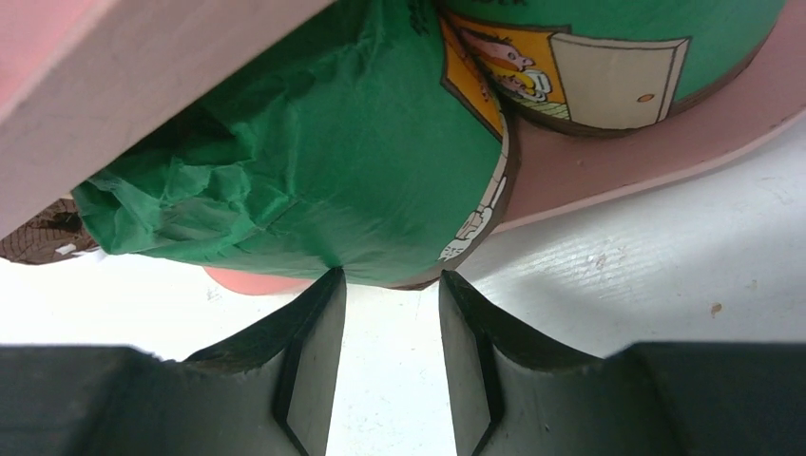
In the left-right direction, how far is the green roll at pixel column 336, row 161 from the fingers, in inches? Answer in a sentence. Laterally, the green roll at pixel column 336, row 161 lies away from the gripper tips by 0.4in left.
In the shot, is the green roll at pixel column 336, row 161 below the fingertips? No.
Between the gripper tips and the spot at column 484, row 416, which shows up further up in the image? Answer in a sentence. In the image, the gripper tips appear further up.
